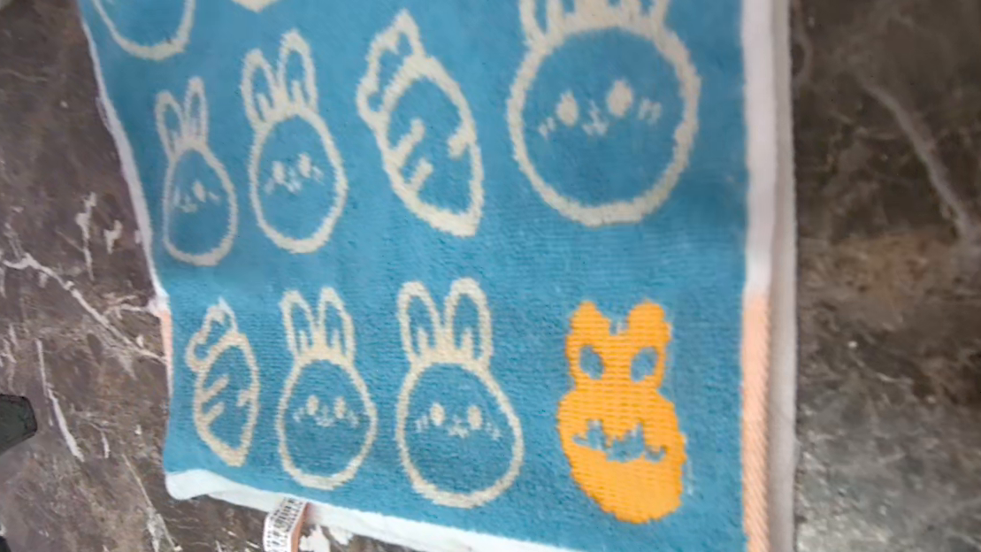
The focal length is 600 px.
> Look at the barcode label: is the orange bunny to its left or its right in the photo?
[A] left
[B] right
B
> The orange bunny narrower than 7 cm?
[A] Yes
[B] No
A
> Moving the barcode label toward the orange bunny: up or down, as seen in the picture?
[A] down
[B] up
B
